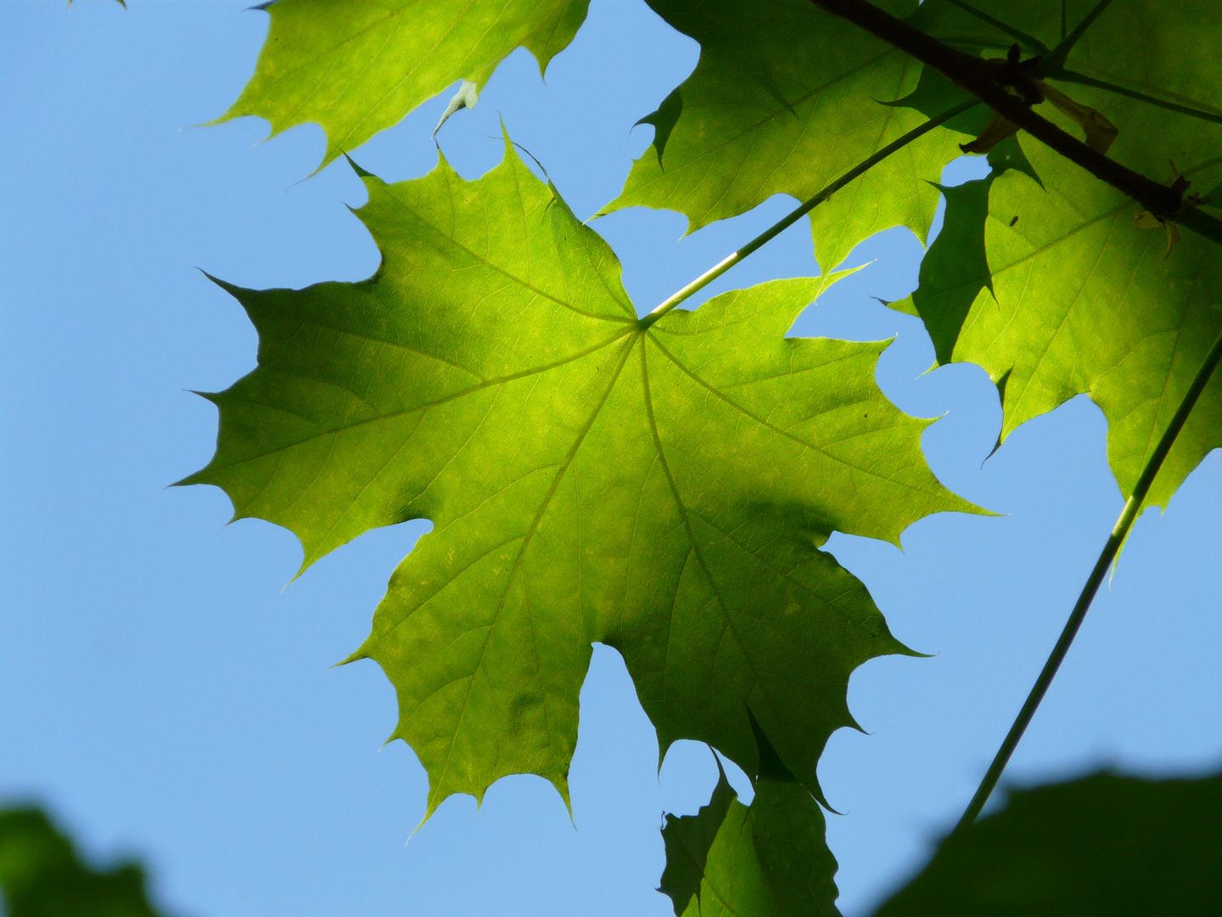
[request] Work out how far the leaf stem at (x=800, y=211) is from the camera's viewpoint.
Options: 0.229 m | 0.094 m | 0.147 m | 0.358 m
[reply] 0.229 m
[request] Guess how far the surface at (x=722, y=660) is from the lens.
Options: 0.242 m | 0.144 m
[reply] 0.242 m
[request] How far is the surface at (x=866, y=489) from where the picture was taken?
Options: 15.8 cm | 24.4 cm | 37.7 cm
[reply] 24.4 cm
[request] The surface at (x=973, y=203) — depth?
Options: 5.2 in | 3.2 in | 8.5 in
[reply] 8.5 in
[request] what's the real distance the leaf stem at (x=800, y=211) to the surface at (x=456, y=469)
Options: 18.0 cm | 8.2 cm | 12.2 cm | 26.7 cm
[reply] 8.2 cm
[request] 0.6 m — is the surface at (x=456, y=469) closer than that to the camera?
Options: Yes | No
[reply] Yes
